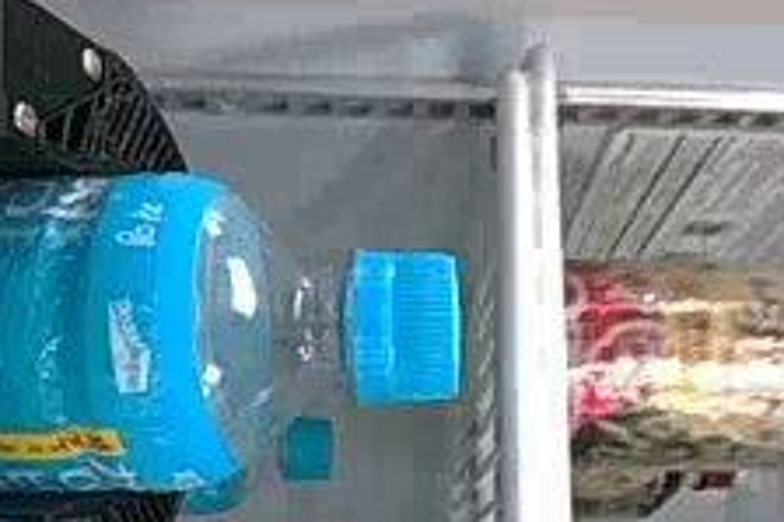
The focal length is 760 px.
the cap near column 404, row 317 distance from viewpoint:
15.9 cm.
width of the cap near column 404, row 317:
2.3 cm.
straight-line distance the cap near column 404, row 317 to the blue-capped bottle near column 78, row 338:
6.2 cm.
